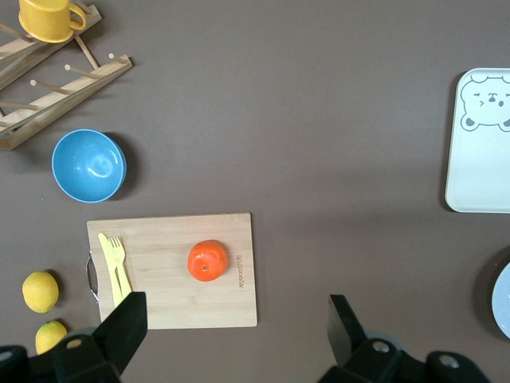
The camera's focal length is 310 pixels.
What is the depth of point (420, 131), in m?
0.585
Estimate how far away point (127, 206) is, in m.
0.622
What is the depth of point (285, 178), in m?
0.605
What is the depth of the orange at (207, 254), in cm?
56.7
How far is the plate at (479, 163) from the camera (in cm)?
58.5
